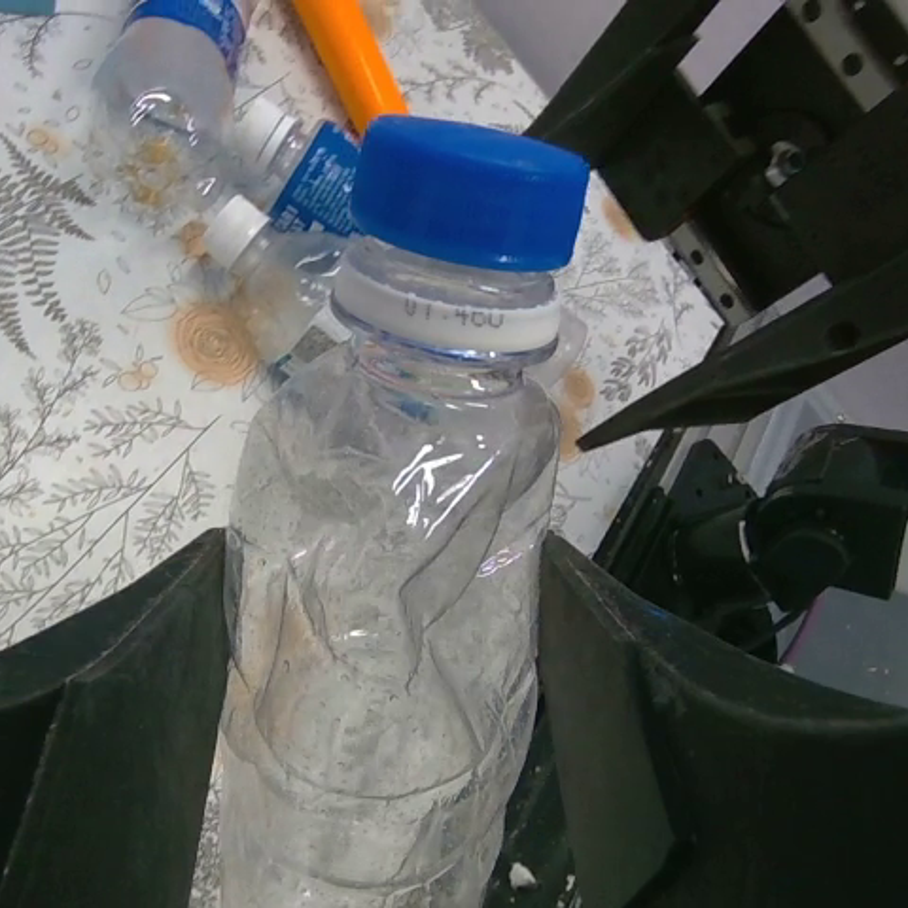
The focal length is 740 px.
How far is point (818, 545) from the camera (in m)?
0.376
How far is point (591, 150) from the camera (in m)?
0.262
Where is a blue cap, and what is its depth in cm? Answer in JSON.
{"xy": [460, 193], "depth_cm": 8.8}
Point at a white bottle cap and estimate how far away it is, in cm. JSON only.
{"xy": [229, 235], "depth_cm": 33.2}
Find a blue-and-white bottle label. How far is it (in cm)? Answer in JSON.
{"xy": [314, 199], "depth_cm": 35.6}
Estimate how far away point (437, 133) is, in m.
0.093
